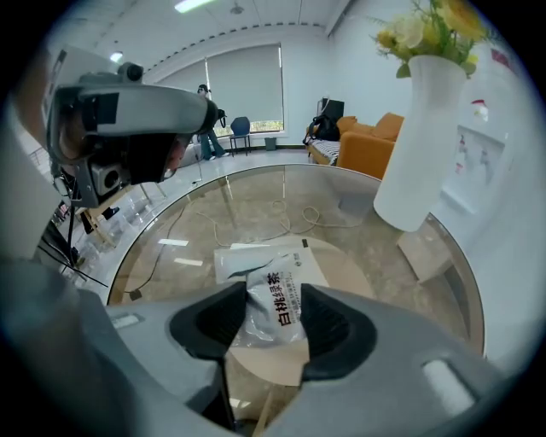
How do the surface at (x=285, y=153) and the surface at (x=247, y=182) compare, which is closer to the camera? the surface at (x=247, y=182)
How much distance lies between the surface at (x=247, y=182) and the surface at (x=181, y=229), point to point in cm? 22.4 cm
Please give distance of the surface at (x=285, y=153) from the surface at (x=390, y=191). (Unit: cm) 286.4 cm
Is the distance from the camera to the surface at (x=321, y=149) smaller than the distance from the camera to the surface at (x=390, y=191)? no
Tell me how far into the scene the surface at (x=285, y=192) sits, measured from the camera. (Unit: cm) 39.0 cm
